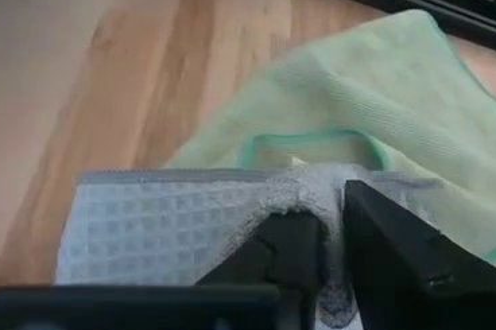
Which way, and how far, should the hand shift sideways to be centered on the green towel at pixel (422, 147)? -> 7.8 centimetres right to line up with the green towel at pixel (422, 147).
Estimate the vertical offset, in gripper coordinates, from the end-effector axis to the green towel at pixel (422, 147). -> The up/down move of the end effector in its own frame that lines it up with the green towel at pixel (422, 147) is 6.2 centimetres down.
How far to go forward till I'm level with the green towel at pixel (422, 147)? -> Still 17.0 centimetres.
